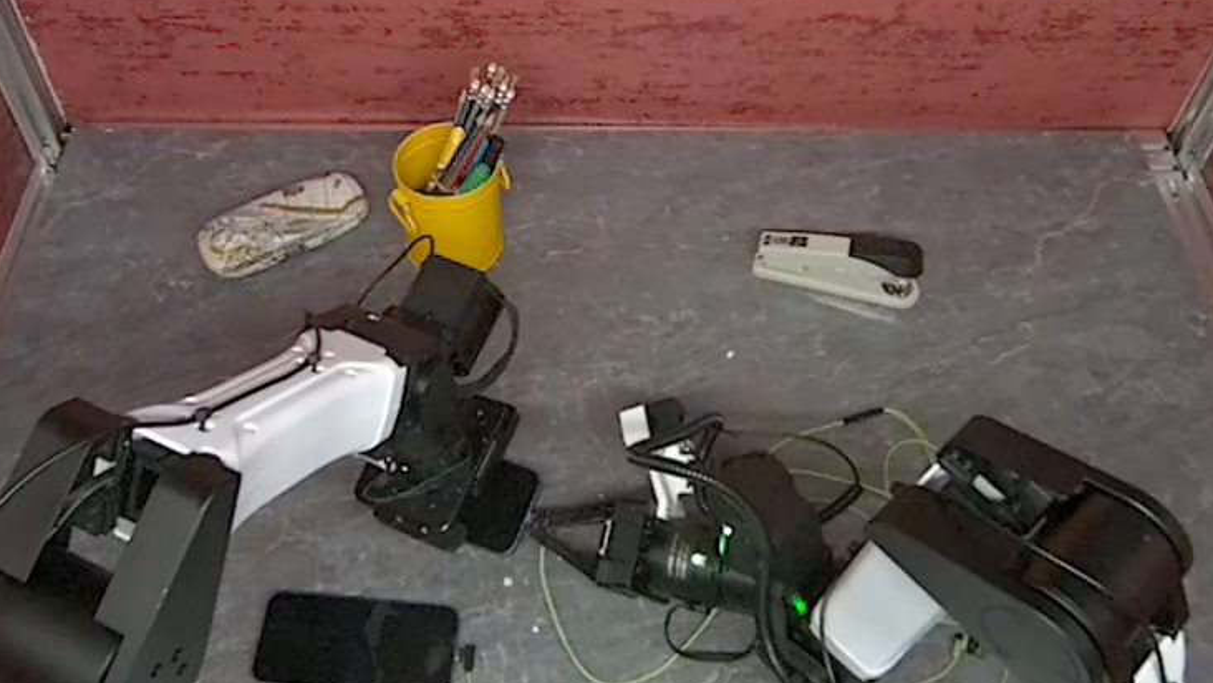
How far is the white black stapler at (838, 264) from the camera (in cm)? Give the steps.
Physical span ≈ 14.8 cm
Endpoints: (755, 251), (921, 276)
Span in pixels = √((921 - 755)² + (276 - 251)²) = 168 px
Focal length ≈ 1200 px
Distance = focal length × physical span / span in pixels = 1200 × 14.8 / 168 = 105.7 cm
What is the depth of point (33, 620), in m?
0.498
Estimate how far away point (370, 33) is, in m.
1.175
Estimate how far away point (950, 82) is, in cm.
122.4
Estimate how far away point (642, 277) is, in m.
1.128
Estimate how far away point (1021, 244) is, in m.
1.160
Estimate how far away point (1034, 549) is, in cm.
57.0
